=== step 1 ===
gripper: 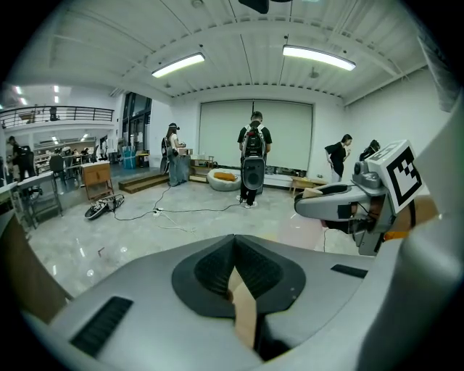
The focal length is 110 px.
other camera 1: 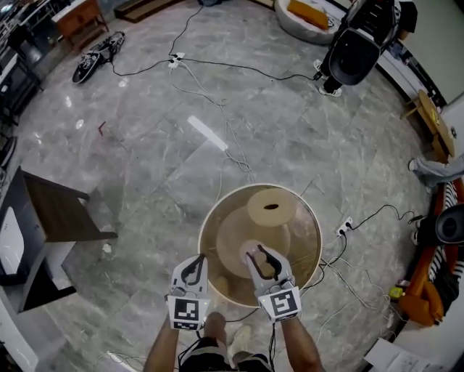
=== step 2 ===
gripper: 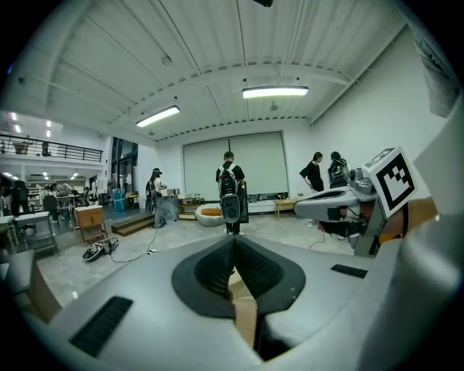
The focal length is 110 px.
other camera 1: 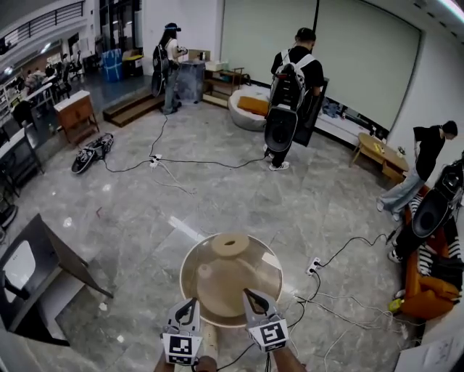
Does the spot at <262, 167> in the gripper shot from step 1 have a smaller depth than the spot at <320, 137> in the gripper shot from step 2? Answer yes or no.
Yes.
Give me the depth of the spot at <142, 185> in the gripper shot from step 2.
409 centimetres.
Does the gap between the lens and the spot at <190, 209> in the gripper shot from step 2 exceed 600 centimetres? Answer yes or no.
No.
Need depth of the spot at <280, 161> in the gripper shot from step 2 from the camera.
345 centimetres.
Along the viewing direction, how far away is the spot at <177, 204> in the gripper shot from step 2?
337 centimetres.
